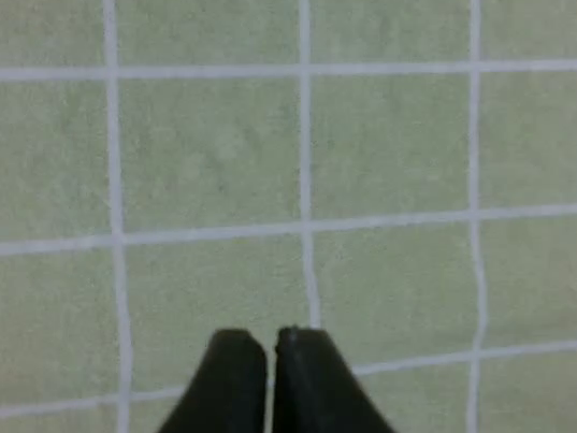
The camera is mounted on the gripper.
Looking at the surface at 289,400 and the surface at 72,283, the one further back is the surface at 72,283.
The surface at 289,400 and the surface at 554,260 are 7.4 inches apart.
The estimated depth of the surface at 142,303 from the camera is 9.1 inches.
In camera coordinates, the surface at 188,87 has a depth of 9.0 inches.
From the viewpoint of this photo, the surface at 31,23 is 8.4 inches away.
In camera coordinates, the surface at 554,260 has a depth of 10.7 inches.
A string stretched from the surface at 188,87 to the surface at 142,303 would measure 2.1 inches.
